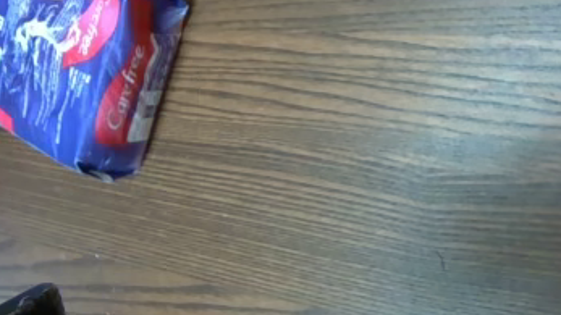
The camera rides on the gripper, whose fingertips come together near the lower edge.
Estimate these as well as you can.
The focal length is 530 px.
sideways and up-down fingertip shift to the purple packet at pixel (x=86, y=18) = 5.3 inches left, then 0.0 inches up
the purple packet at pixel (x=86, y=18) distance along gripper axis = 8.9 inches
